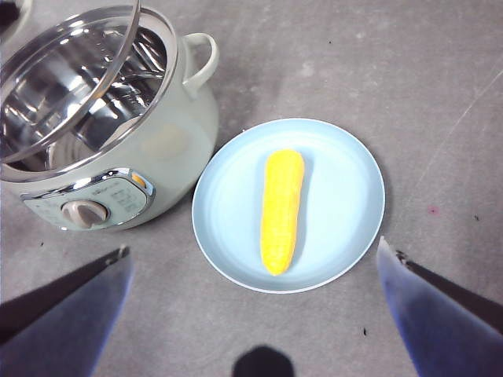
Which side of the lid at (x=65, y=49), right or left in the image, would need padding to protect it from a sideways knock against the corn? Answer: right
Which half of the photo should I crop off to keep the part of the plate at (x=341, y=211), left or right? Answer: left
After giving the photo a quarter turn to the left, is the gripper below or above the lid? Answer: above
